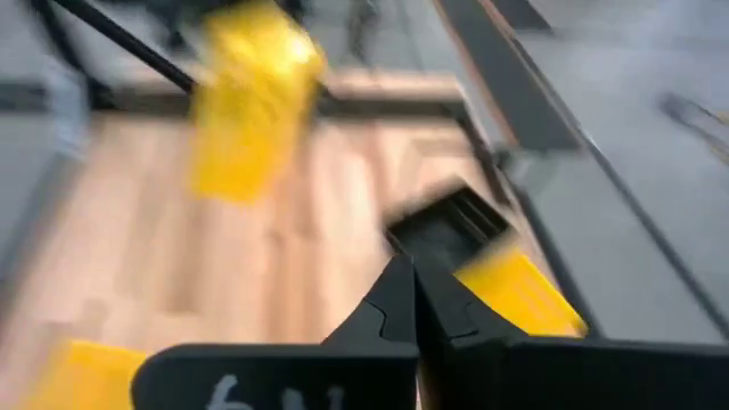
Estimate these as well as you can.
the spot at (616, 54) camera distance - 3.16 meters.
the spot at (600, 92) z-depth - 2.72 meters.
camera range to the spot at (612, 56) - 3.12 meters.
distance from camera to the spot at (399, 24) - 3.05 meters.
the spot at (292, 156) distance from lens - 0.69 meters.
